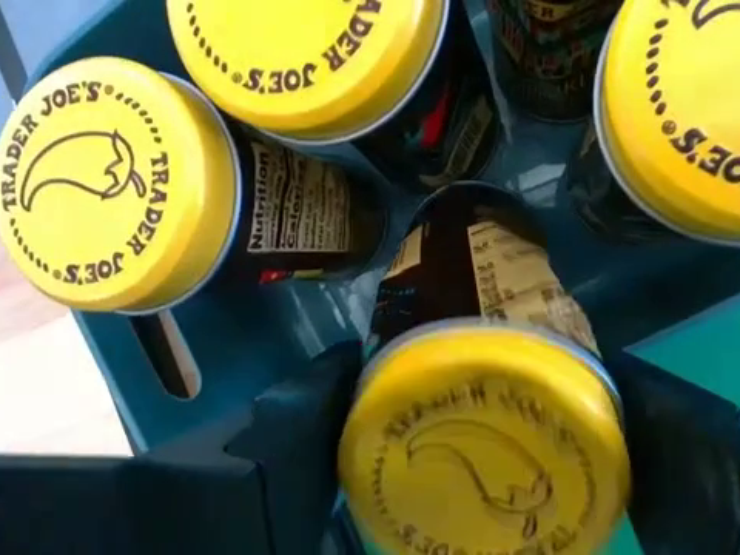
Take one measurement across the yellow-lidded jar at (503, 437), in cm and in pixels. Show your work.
Actual size ~ 4.2 cm
Edge pixels: (343, 437), (622, 437)
Size in pixels = 622 - 343 = 279 px
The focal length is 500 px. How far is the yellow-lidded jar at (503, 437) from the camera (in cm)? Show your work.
Distance = focal length * actual size / size in pixels = 500 * 4.2 / 279 = 7.5 cm
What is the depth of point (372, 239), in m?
0.183
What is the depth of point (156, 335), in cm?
15.4
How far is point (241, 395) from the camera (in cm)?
16.9
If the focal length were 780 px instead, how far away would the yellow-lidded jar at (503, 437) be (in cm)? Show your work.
Distance = focal length * actual size / size in pixels = 780 * 4.2 / 279 = 11.7 cm
